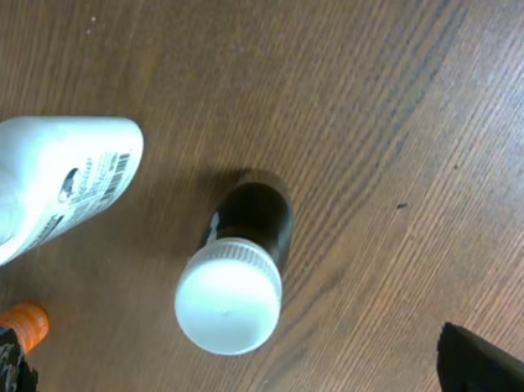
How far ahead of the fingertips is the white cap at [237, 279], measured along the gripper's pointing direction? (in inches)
Approx. 0.7 in.
